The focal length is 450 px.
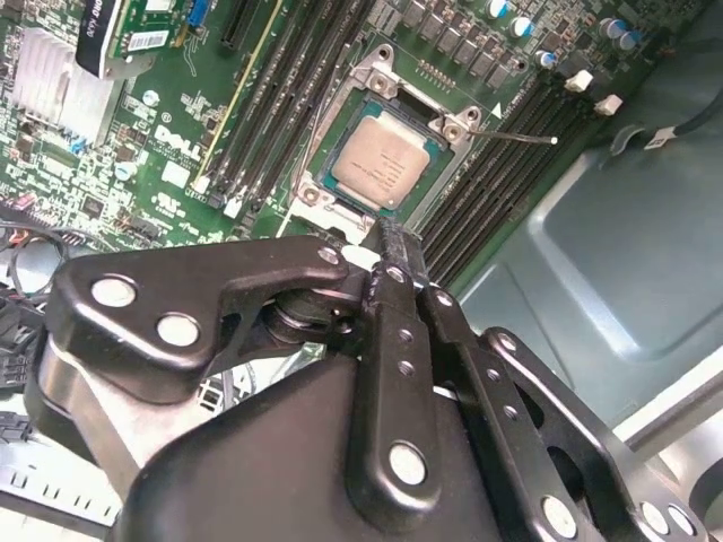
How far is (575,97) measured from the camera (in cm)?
22.4

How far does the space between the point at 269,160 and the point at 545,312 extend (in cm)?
16.7

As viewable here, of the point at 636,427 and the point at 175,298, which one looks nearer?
the point at 175,298

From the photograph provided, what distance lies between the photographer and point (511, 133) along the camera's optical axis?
243mm

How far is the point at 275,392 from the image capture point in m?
0.072

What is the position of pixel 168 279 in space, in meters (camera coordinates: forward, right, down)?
(0.077, -0.033, 0.002)

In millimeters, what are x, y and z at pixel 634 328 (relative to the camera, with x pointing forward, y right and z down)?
(170, 105, 23)

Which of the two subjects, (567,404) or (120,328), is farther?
(567,404)

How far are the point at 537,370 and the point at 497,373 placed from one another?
0.85 inches

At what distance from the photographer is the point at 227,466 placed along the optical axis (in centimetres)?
5.6

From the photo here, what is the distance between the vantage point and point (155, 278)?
7.5cm

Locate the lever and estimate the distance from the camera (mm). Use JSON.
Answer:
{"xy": [513, 137], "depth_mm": 242}

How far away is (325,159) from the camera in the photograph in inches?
9.88

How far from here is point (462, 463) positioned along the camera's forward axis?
0.247ft

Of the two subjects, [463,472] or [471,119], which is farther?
[471,119]

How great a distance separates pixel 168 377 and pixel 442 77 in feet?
0.704

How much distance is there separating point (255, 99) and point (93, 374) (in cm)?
19.9

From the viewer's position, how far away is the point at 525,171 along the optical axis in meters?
0.254
